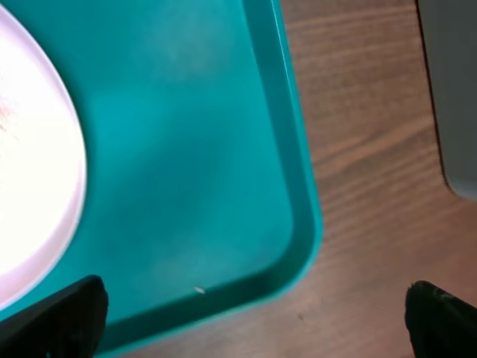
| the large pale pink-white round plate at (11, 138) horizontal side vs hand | Left. |
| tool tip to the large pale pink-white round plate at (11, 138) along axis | 8.6cm. |
